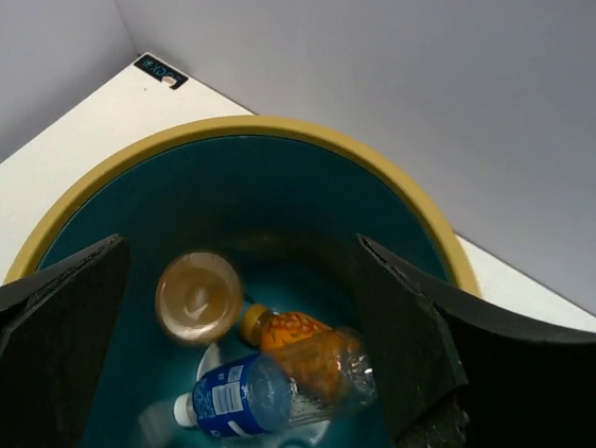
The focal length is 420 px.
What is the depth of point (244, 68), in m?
0.575
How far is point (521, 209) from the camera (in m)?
0.413
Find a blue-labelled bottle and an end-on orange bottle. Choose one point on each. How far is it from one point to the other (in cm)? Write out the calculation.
Blue-labelled bottle: pixel (235, 395), depth ~ 36.5 cm
End-on orange bottle: pixel (198, 298), depth ~ 34.5 cm
Offset across the image ~ 9.5 cm
Depth offset = 36.5 - 34.5 = 2.0 cm
Distance = sqrt(offset across the image**2 + depth offset**2) = sqrt(9.5**2 + 2.0**2) = 9.7 cm
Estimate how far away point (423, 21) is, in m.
0.346
